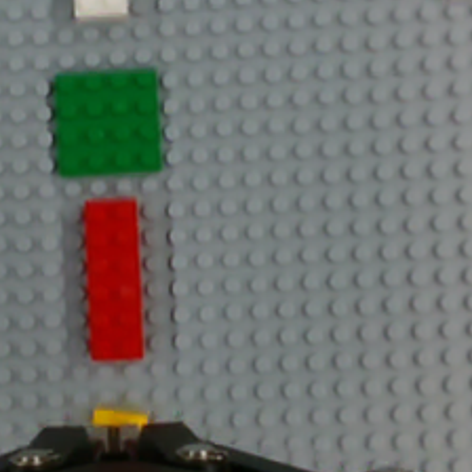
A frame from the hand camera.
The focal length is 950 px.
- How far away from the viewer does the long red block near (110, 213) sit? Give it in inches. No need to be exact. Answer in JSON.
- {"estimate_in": 11}
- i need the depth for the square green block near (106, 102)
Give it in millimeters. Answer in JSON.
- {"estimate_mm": 291}
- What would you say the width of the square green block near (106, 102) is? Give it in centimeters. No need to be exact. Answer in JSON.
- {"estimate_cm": 3}
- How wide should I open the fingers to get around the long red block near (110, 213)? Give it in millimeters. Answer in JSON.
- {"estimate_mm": 16}
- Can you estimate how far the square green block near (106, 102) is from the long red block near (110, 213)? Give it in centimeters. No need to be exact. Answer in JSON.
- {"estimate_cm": 3}
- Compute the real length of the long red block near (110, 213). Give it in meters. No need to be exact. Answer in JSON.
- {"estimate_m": 0.05}
